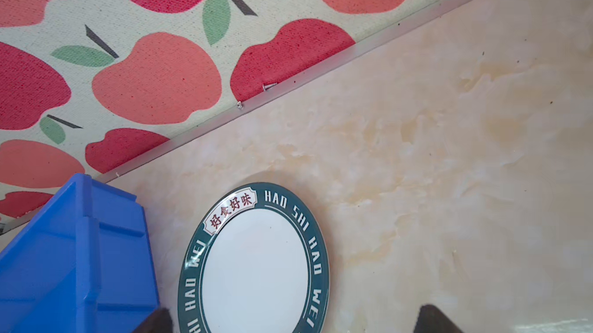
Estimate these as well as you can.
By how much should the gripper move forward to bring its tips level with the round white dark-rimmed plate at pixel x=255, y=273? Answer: About 162 millimeters
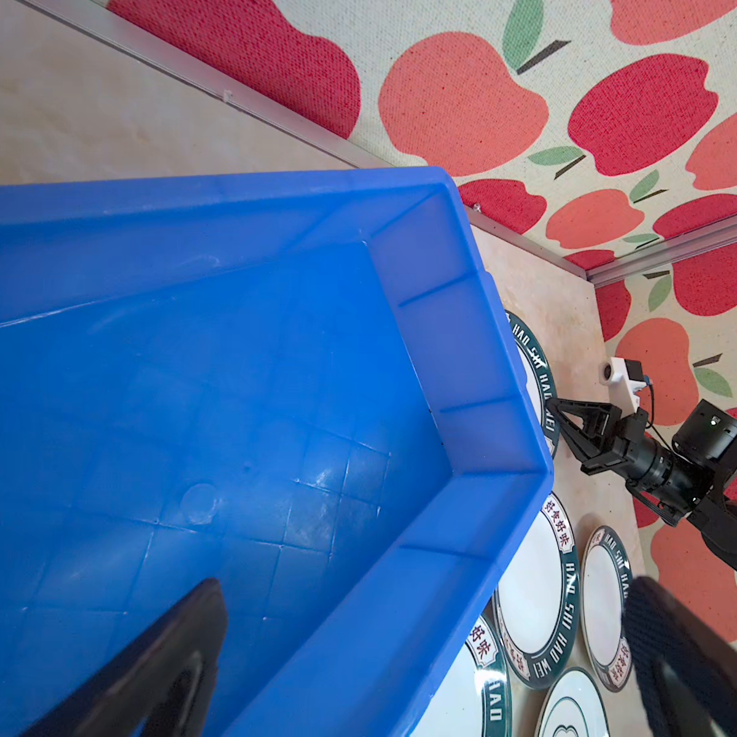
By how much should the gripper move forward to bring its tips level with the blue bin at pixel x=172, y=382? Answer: About 133 millimeters
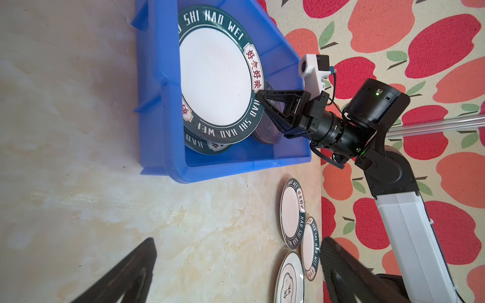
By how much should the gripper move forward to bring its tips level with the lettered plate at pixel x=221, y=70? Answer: About 220 millimeters
